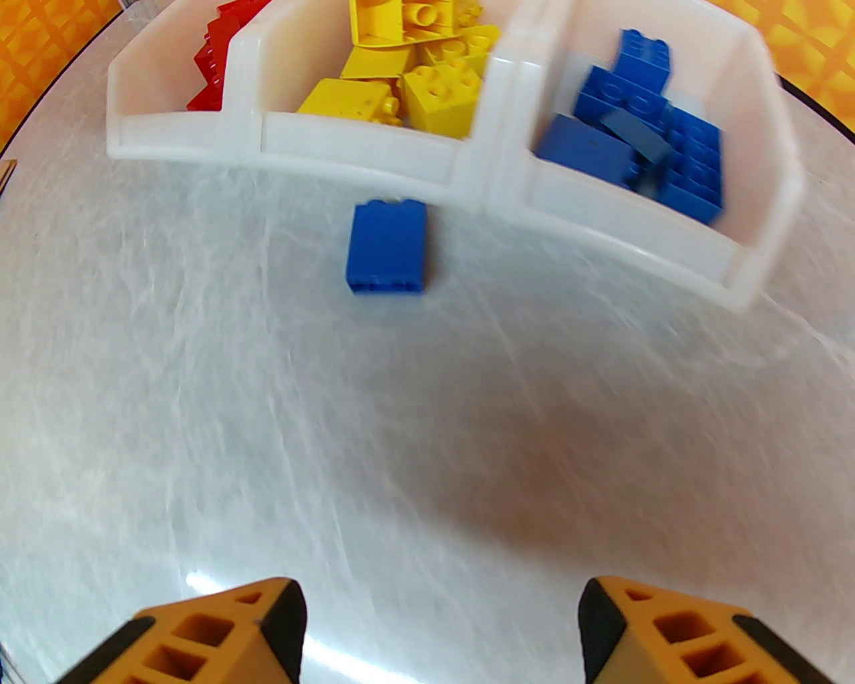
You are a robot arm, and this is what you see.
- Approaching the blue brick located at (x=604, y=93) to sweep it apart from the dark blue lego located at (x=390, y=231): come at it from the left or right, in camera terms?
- left
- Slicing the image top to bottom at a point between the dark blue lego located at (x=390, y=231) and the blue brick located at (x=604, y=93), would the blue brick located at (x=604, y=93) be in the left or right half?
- right
